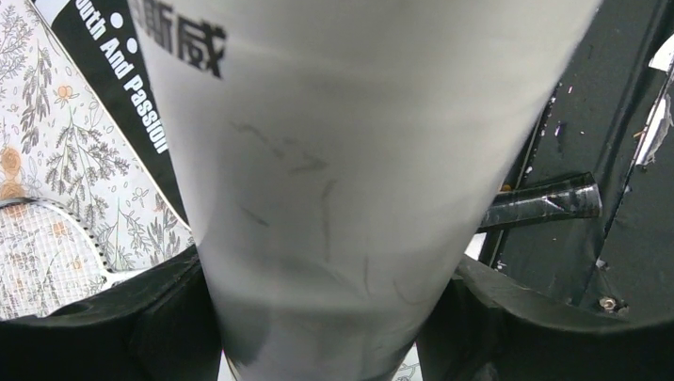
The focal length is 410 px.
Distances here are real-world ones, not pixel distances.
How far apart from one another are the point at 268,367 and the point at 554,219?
0.760 ft

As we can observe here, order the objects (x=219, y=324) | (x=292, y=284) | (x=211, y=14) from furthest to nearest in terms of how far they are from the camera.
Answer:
(x=219, y=324) > (x=292, y=284) > (x=211, y=14)

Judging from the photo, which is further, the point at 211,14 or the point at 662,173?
the point at 662,173

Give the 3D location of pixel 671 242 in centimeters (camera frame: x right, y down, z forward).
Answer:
(21.8, 3.4, 26.3)

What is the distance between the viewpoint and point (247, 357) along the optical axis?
101mm

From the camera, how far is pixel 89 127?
38.0cm

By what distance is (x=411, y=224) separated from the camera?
6.2 cm

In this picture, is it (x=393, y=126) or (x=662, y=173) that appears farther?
(x=662, y=173)

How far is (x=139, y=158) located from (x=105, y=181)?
6.5cm

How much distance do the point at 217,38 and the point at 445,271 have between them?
0.059 meters

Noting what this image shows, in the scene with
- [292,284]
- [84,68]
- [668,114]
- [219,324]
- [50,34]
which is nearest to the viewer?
[292,284]

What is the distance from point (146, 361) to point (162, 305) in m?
0.011

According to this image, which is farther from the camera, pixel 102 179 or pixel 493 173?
pixel 102 179

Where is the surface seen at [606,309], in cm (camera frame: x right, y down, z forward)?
(18.5, 8.1, 27.7)

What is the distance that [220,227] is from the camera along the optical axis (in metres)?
0.069

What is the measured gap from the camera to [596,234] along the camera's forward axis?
0.904 feet

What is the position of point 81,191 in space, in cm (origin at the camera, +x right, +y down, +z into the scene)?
(-25.2, 0.1, 39.4)

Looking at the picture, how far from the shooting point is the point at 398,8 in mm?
41

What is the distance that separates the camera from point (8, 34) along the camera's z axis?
1.282ft

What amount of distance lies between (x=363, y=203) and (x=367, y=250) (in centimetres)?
1.0

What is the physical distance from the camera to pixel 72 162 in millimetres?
392

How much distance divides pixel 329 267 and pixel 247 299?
24mm

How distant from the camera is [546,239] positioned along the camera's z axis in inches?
11.23
